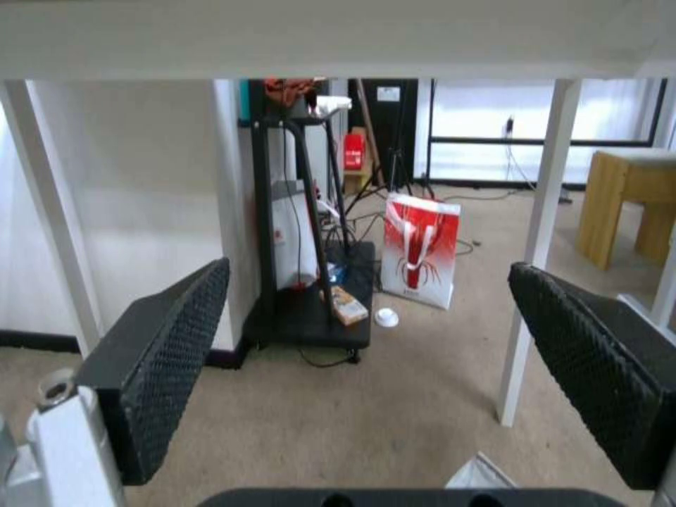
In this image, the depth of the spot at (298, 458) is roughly 831 millimetres.
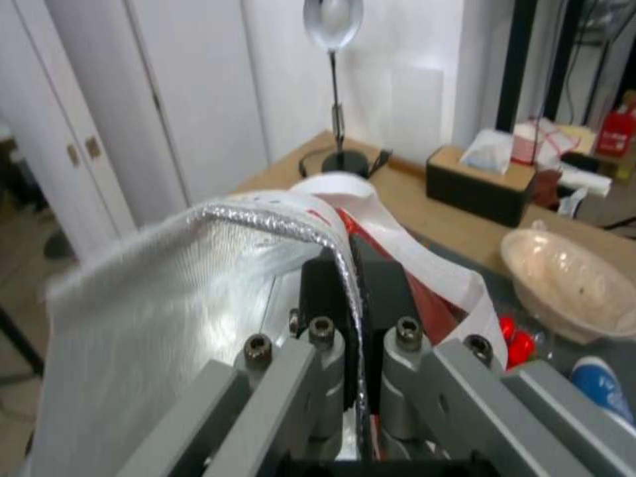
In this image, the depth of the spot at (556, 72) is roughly 1152 millimetres.
